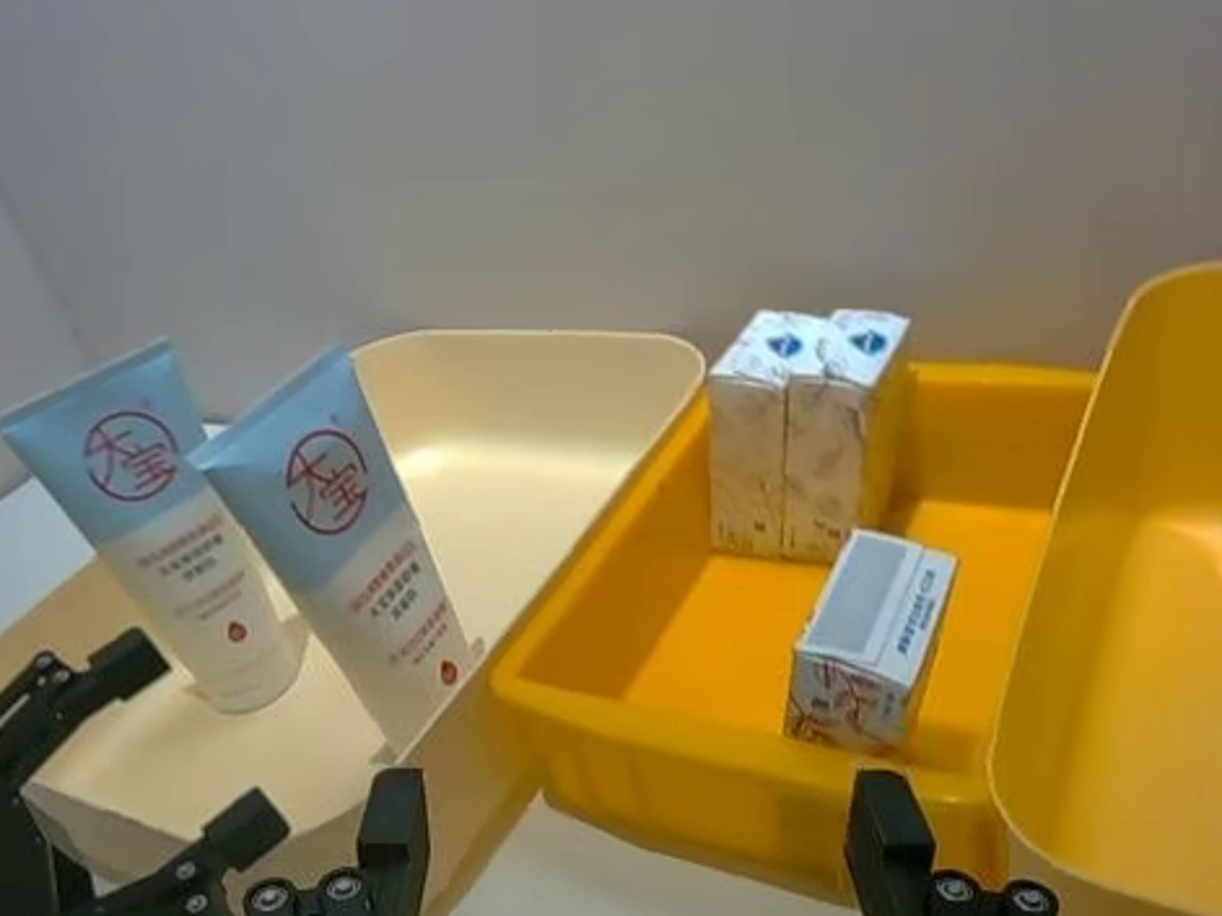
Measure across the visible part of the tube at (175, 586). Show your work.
Physical size ≈ 17.0 cm
Edges: (80, 380), (234, 712)
Apparent size = √((234 - 80)² + (712 - 380)²) = 366 px
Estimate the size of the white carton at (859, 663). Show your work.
Physical size ≈ 6.8 cm
Edges: (837, 746), (894, 538)
Apparent size = √((894 - 837)² + (746 - 538)²) = 216 px
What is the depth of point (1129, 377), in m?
0.380
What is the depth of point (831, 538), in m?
0.461
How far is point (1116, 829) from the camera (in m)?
0.348
